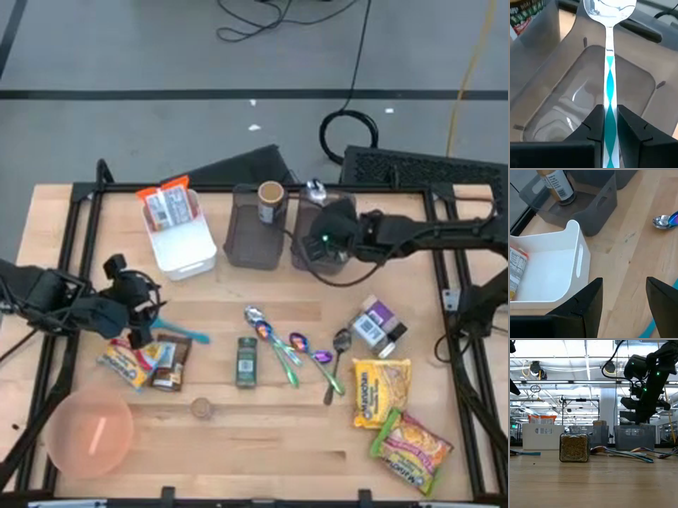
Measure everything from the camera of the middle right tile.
**How far does the white bin near (547, 271) sit to either side of the jaws? [centimetres]**
Left 13.5 cm

**Tell me how much farther the gripper must advance to line up with the white bin near (547, 271). [centimetres]**
Approximately 17.8 cm

